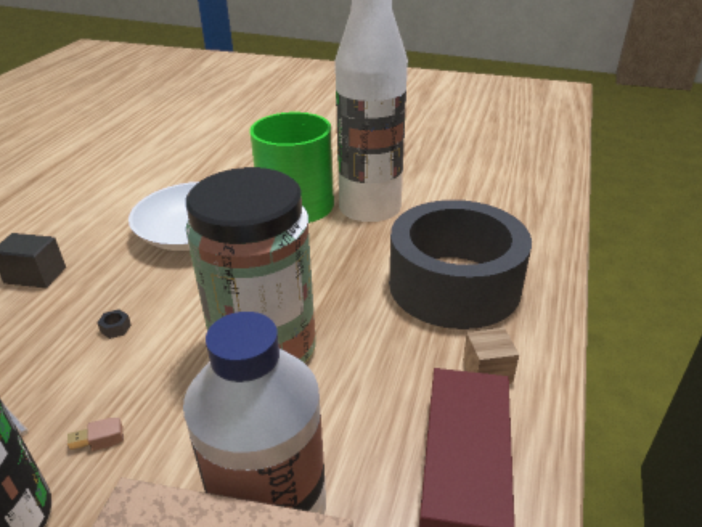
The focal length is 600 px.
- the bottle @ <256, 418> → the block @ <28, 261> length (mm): 312
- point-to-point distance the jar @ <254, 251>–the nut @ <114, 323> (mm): 162
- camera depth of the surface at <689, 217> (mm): 2014
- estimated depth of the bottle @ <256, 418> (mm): 252
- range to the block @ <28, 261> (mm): 470
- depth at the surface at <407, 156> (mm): 669
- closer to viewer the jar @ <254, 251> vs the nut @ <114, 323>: jar
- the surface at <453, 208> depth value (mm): 486
